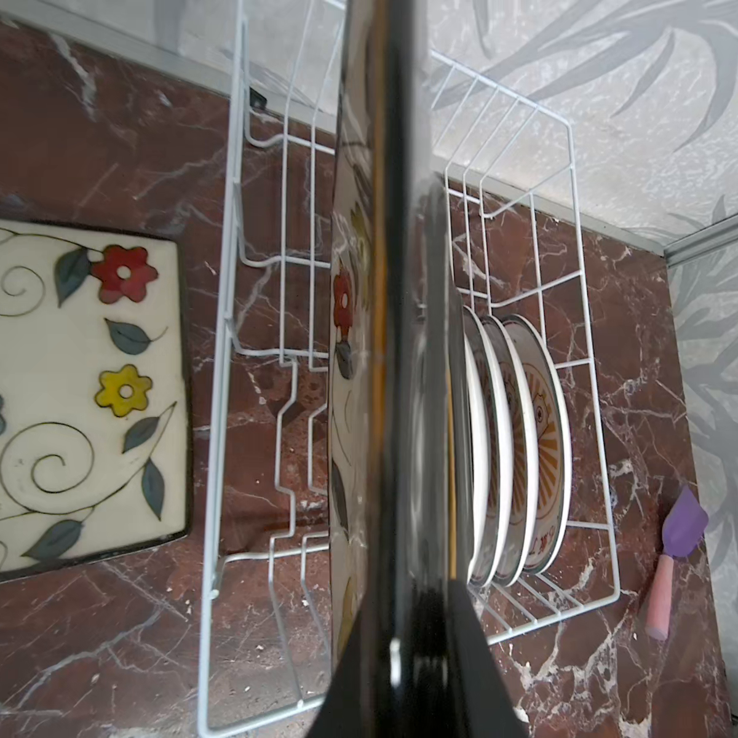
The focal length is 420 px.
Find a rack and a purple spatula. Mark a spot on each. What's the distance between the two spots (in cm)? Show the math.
Rack: pixel (497, 124), depth ≈ 48.5 cm
Purple spatula: pixel (686, 521), depth ≈ 59.8 cm
Offset in the image plane ≈ 55.6 cm
Depth offset = 59.8 − 48.5 = 11.3 cm
Total distance = √(offset in the image plane² + depth offset²) = √(55.6² + 11.3²) = 56.7 cm
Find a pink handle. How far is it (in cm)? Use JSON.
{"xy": [661, 588], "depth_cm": 54.4}
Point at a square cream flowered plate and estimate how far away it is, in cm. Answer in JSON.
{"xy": [9, 390], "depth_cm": 26.4}
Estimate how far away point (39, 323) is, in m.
0.28
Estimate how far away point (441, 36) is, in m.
0.38
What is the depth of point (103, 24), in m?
0.35
